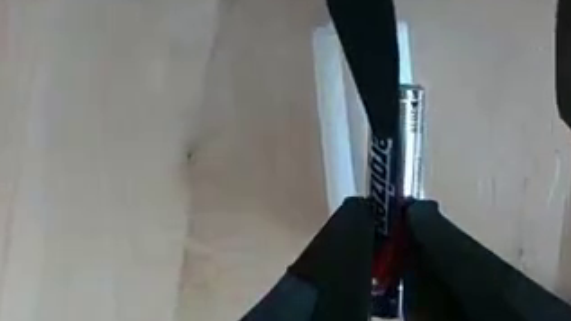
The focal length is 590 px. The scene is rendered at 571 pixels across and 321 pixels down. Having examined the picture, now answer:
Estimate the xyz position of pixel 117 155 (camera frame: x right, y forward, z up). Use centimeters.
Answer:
(-4.0, 14.7, 0.1)

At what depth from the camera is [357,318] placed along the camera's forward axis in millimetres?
65

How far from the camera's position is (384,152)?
0.10 m

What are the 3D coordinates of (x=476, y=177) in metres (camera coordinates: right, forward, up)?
(0.046, 0.137, -0.004)

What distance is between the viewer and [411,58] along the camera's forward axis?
0.448 feet

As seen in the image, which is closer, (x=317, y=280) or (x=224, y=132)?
(x=317, y=280)

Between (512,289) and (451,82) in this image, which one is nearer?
(512,289)

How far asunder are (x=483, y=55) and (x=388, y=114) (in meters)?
0.05

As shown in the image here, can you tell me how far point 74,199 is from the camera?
149 millimetres

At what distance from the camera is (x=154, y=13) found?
0.14 m

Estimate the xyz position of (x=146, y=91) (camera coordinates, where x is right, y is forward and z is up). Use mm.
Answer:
(-33, 146, 17)

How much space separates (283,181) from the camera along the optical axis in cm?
14.3

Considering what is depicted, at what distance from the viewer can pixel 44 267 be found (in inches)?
5.94

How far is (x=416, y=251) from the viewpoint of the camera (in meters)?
0.08

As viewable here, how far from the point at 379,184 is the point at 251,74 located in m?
0.05

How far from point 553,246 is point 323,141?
0.198ft

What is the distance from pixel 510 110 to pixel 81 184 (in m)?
0.10

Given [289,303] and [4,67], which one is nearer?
[289,303]

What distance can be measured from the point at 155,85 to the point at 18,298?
62 mm

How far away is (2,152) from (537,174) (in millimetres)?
130

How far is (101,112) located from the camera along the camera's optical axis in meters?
0.15
